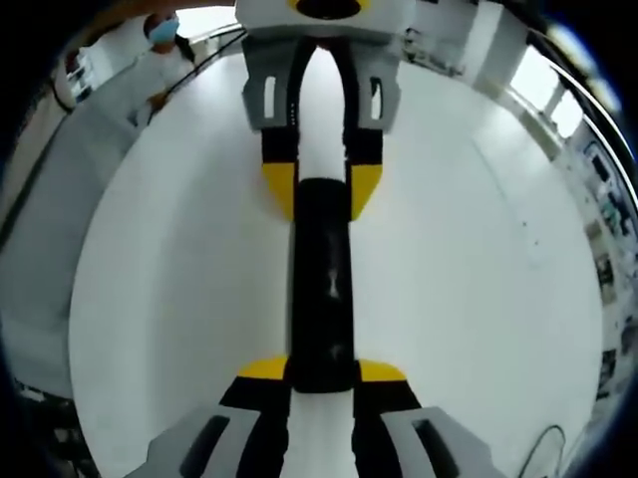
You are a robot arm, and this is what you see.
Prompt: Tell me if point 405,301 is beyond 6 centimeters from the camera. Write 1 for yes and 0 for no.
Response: 1

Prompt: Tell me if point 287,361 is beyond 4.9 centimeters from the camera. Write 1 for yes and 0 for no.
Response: 1

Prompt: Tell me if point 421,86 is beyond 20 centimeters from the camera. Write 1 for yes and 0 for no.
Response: 1

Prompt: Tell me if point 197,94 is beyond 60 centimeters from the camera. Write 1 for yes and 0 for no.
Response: 0

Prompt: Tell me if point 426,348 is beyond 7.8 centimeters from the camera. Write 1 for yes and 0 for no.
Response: 1

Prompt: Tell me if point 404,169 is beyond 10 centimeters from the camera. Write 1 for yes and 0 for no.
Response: 1

